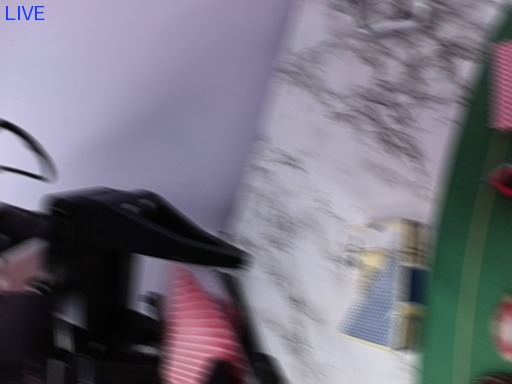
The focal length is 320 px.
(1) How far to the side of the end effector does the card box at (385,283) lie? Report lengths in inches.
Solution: right by 4.0 inches
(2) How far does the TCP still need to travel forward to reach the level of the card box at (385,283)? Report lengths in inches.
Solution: 3.9 inches
